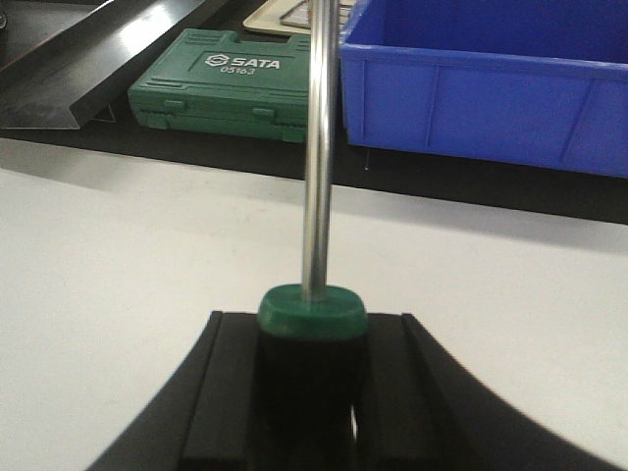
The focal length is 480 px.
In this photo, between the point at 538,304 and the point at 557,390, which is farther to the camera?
the point at 538,304

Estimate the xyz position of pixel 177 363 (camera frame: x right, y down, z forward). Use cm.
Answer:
(-15.5, 16.7, 56.6)

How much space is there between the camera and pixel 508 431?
0.07 metres

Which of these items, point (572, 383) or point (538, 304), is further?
point (538, 304)

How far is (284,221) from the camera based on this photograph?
731mm

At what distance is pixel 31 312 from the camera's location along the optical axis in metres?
0.63

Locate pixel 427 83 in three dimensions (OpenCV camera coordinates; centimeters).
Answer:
(15.9, -18.6, 67.2)

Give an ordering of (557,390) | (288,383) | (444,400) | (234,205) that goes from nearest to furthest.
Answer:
(444,400), (288,383), (557,390), (234,205)

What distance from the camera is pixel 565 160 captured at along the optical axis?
693 millimetres

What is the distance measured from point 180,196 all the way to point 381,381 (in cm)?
73.6

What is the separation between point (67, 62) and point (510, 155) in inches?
35.33

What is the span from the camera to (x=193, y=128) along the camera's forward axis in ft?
2.73

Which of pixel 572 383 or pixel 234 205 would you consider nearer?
pixel 572 383

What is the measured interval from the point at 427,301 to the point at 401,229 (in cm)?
13.0

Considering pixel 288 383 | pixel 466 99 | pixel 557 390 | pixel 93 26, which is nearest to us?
pixel 288 383

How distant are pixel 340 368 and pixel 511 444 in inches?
1.49

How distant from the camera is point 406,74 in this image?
671 millimetres

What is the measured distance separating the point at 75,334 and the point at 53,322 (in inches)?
1.54

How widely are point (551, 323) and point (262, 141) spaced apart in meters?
0.51

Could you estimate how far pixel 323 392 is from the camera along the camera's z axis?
0.10m

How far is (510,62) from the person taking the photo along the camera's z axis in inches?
24.08

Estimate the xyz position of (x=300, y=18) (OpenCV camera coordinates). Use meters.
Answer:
(-0.026, -0.477, 1.162)

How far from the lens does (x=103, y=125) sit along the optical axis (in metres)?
0.89
